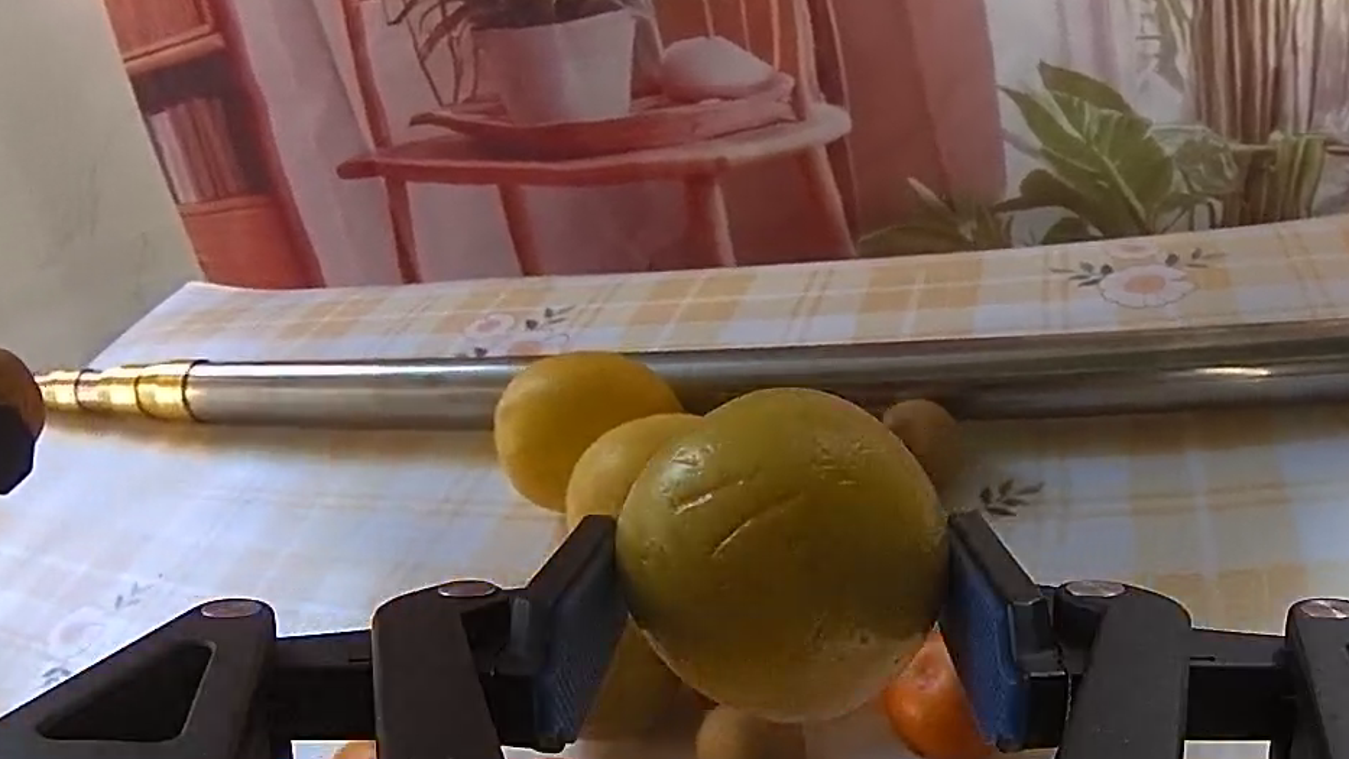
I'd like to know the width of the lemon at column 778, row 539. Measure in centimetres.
roughly 3.9 cm

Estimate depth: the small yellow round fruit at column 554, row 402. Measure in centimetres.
roughly 33.8 cm

